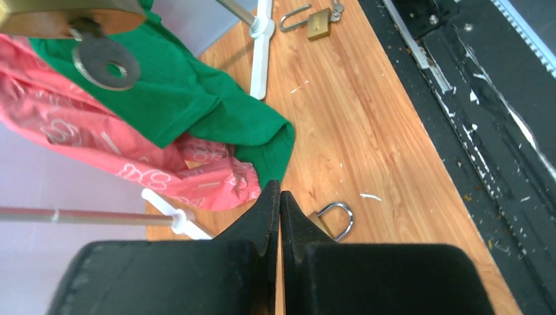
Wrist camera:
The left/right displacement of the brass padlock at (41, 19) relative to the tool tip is 63 mm left.
